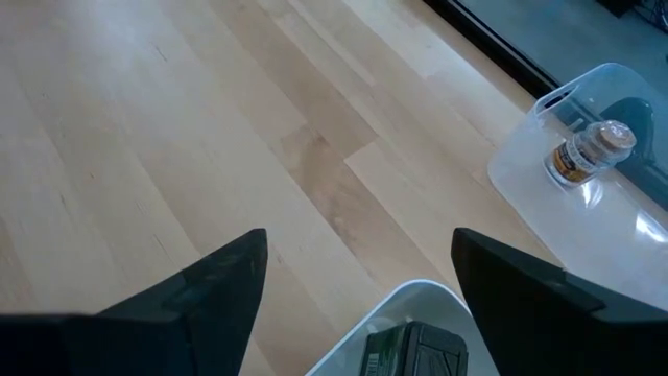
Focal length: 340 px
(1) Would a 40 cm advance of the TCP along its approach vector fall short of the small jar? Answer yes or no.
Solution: No.
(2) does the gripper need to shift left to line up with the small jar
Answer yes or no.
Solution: No.
